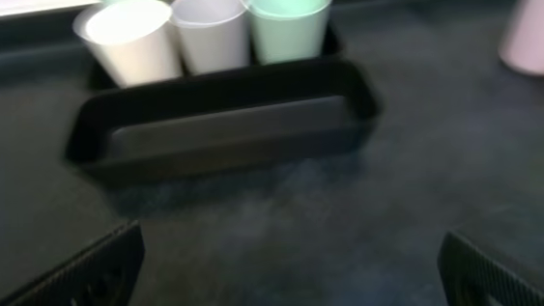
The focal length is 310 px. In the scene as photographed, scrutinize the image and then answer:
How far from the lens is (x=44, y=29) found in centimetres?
42.1

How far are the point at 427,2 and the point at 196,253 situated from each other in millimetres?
476

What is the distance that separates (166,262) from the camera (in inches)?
9.07

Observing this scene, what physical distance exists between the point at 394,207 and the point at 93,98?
0.916ft

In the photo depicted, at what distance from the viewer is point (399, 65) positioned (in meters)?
0.366

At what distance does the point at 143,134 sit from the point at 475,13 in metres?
0.471

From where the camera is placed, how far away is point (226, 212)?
10.00 inches

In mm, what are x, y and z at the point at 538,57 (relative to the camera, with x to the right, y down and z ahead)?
(284, -102, 326)

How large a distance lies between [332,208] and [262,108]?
5.08 inches

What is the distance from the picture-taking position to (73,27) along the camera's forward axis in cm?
42.6

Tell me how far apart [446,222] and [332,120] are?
133mm

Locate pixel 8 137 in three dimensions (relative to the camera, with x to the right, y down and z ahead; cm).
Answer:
(-27.8, -1.6, 32.8)

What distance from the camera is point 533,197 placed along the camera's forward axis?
0.804ft

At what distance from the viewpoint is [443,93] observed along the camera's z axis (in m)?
0.331

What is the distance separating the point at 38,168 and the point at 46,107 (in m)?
0.096

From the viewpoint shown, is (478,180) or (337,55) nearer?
(478,180)

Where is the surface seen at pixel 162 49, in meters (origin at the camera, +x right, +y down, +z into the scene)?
(-0.103, -0.097, 0.293)

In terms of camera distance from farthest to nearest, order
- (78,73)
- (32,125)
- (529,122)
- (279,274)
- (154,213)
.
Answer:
(78,73) → (32,125) → (529,122) → (154,213) → (279,274)

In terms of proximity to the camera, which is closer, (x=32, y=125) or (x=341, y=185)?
(x=341, y=185)

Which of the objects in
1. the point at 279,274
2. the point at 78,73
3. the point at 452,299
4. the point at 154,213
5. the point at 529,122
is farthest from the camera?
the point at 78,73

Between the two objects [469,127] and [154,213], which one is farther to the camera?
[469,127]

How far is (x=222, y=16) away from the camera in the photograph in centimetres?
32.0

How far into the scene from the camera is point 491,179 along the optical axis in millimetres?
259
